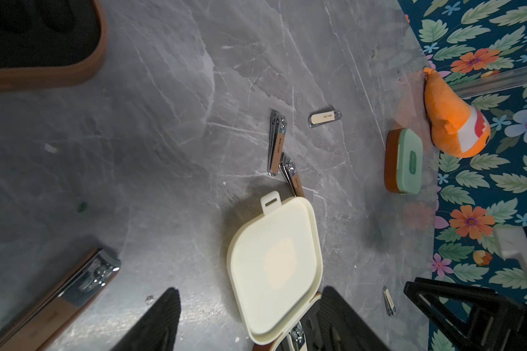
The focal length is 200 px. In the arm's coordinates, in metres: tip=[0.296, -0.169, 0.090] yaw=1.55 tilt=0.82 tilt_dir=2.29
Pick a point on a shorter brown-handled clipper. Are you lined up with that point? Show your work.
Shorter brown-handled clipper: at (21, 343)
Going straight down, the gripper lands at: (191, 256)
Gap right in the image ≈ -0.086 m
Gap up in the image ≈ -0.022 m
Image right, in the arm's axes = (cos(yaw), sin(yaw)) = (cos(1.55), sin(1.55)) = (0.021, 1.000)
Image up, in the arm's axes = (-sin(yaw), cos(yaw)) = (-1.000, 0.021)
Move = gap right * image right + gap up * image up = -0.086 * (0.021, 1.000) + (-0.022) * (-1.000, 0.021) = (0.020, -0.086) m
Goal = tip + move = (0.296, -0.169) + (0.020, -0.086) = (0.316, -0.255) m
Distance to move = sqrt(0.020^2 + (-0.086)^2) = 0.088 m
Lined up (within 0.02 m)? 0.088 >= 0.02, so no
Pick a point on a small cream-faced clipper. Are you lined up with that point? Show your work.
Small cream-faced clipper: at (391, 310)
Going straight down, the gripper lands at: (191, 256)
Gap right in the image ≈ 0.384 m
Gap up in the image ≈ -0.162 m
Image right, in the arm's axes = (cos(yaw), sin(yaw)) = (cos(1.55), sin(1.55)) = (0.021, 1.000)
Image up, in the arm's axes = (-sin(yaw), cos(yaw)) = (-1.000, 0.021)
Move = gap right * image right + gap up * image up = 0.384 * (0.021, 1.000) + (-0.162) * (-1.000, 0.021) = (0.170, 0.381) m
Goal = tip + move = (0.296, -0.169) + (0.170, 0.381) = (0.466, 0.212) m
Distance to move = sqrt(0.170^2 + 0.381^2) = 0.417 m
Lined up (within 0.02 m)? 0.417 >= 0.02, so no
